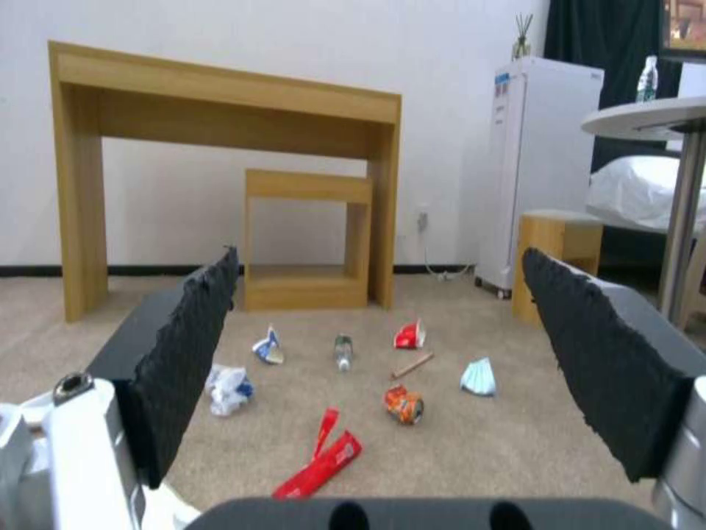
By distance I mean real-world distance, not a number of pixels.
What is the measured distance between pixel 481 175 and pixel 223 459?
2.223 meters

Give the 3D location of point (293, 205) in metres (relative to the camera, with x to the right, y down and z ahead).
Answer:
(-0.367, -0.270, 2.116)

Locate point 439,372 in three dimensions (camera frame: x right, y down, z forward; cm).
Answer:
(28.1, 26.5, 117.2)

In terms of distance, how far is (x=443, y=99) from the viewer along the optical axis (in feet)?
7.653

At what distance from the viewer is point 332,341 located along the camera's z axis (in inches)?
52.61

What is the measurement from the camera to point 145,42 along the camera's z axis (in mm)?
1802

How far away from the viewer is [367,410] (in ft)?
3.106

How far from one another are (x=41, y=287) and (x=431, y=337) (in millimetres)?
1771

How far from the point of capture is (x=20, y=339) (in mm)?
1159

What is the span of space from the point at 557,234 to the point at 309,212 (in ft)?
4.327

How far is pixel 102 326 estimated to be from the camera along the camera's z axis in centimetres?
130.1

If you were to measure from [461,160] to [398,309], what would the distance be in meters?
1.124

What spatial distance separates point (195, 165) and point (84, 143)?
0.595m

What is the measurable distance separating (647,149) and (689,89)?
0.486 m

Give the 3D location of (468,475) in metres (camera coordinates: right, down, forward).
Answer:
(0.245, 0.341, 0.761)

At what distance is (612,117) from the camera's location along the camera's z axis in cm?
128.6

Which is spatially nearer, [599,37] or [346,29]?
[346,29]

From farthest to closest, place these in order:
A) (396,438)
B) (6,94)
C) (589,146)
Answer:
(589,146)
(6,94)
(396,438)

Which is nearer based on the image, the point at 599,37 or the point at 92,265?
the point at 92,265

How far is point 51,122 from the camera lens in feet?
5.610

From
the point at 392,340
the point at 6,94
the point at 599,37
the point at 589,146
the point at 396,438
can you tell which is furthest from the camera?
the point at 599,37

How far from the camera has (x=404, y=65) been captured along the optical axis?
7.313 feet
